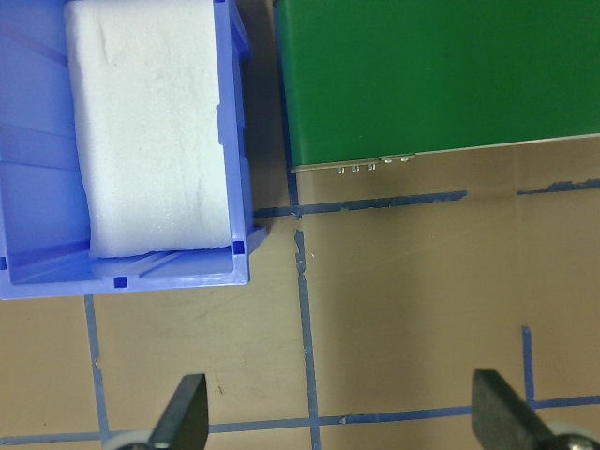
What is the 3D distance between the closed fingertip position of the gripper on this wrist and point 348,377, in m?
0.345

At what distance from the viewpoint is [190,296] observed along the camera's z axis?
48.2cm

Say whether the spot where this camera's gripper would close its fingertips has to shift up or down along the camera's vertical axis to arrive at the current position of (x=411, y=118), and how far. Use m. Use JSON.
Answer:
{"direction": "up", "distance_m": 0.155}

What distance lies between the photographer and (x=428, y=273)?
474 mm

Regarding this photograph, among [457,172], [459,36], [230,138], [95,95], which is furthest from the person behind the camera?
[457,172]

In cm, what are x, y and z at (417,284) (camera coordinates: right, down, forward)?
(12.6, 6.3, 47.6)

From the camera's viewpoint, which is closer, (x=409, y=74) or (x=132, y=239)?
(x=409, y=74)

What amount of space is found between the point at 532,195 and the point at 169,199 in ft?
1.256

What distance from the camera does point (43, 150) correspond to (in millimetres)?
395

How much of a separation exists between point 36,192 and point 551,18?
48.1 centimetres

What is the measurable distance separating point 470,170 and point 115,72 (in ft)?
1.242

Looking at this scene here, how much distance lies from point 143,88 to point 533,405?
1.762 feet

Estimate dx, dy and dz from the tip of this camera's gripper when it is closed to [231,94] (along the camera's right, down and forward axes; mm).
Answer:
(-67, -158, 170)

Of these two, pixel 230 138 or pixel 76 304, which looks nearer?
pixel 230 138

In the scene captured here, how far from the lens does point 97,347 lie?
0.489 metres

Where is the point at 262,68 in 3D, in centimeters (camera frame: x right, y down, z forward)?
(-4.3, -16.8, 46.3)

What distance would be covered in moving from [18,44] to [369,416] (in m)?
0.504

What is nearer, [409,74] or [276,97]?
[409,74]

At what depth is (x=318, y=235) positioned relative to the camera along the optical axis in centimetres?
47.4

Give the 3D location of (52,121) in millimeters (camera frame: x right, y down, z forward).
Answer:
(-236, -100, 410)

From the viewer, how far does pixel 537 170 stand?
464 millimetres

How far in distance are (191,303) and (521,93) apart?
15.40 inches

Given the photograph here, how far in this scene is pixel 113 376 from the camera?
49.1cm

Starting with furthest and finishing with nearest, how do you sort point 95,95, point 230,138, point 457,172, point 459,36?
point 457,172 > point 95,95 > point 459,36 > point 230,138

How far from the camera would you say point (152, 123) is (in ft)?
1.426

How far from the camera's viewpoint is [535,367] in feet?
1.572

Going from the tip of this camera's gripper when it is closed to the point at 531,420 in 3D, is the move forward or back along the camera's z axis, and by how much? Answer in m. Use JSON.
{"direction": "back", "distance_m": 0.048}
